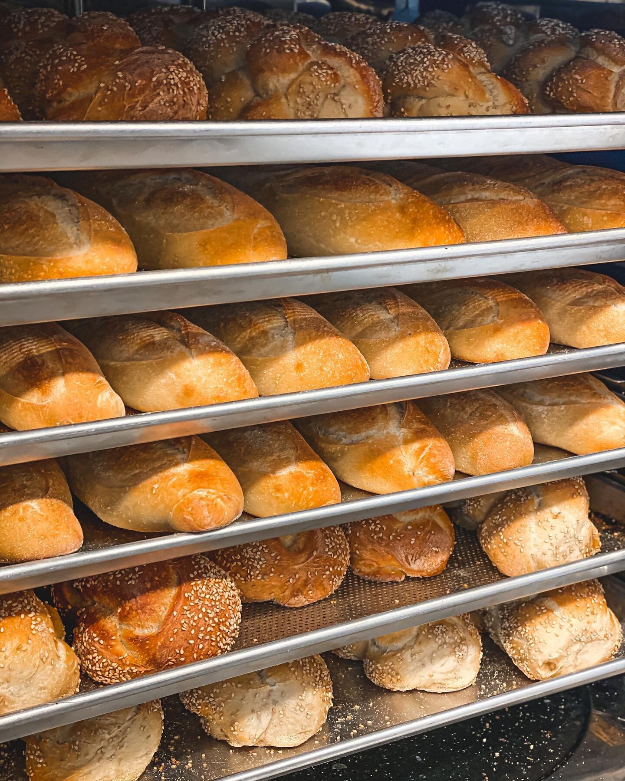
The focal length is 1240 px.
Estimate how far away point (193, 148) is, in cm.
86.9
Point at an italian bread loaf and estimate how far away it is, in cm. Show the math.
Location: (348, 210)
Endpoints: (226, 175), (461, 231)
Apparent size = sqrt((461 - 226)^2 + (231 - 175)^2) = 242 px
Actual size: about 20.2 cm
Distance from the camera = focal length * actual size / apparent size = 1240 * 20.2 / 242 = 103.5 cm
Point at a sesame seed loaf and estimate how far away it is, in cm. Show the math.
Location: (266, 704)
Endpoints: (193, 712), (330, 694)
Apparent size = sqrt((330 - 193)^2 + (712 - 694)^2) = 138 px
Actual size: about 12.5 cm
Distance from the camera = focal length * actual size / apparent size = 1240 * 12.5 / 138 = 112.3 cm
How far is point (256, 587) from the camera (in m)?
1.11
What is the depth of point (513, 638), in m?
1.21
